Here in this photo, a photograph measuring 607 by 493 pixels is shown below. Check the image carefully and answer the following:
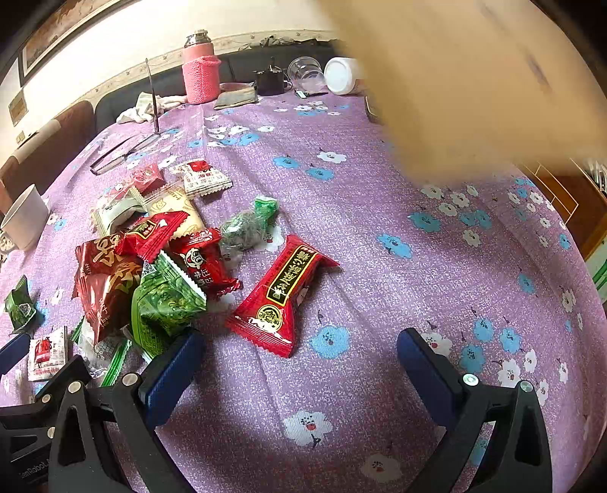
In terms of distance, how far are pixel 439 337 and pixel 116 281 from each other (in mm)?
178

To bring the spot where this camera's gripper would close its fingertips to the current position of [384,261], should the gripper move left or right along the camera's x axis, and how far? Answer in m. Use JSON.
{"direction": "right", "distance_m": 0.052}

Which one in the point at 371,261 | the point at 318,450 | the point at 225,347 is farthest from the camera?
the point at 371,261

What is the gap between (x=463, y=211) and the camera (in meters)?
0.17

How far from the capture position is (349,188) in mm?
184

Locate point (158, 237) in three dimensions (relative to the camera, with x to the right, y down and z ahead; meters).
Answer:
(-0.075, -0.013, 0.107)

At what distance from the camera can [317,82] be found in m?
0.39

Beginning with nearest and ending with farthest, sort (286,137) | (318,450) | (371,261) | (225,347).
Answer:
1. (318,450)
2. (225,347)
3. (371,261)
4. (286,137)

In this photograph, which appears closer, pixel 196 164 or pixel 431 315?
pixel 431 315

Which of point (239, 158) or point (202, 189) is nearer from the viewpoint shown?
point (202, 189)

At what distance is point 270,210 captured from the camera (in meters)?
0.15

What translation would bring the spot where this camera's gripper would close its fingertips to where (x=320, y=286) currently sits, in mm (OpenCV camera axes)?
(11, -23, 0)

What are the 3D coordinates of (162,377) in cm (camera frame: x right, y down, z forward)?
(-5.1, 4.3, 6.7)

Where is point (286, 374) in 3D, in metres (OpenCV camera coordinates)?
(-0.006, 0.054, 0.102)

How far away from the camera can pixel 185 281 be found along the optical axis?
93 millimetres

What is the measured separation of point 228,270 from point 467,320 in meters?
0.15

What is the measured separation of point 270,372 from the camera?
10.2 centimetres

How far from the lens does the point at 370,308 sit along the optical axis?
122 millimetres

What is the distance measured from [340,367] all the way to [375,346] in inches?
0.83

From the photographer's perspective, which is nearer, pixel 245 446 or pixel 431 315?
pixel 245 446

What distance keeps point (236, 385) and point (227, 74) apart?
147.6cm

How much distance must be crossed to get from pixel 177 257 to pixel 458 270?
17.7cm

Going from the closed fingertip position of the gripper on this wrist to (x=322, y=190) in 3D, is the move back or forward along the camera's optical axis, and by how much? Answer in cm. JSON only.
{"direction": "forward", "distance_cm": 5.0}

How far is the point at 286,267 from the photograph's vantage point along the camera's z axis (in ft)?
0.39

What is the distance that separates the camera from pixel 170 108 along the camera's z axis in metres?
0.38

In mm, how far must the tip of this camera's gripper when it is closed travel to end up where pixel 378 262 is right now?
61

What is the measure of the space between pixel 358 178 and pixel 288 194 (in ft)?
0.22
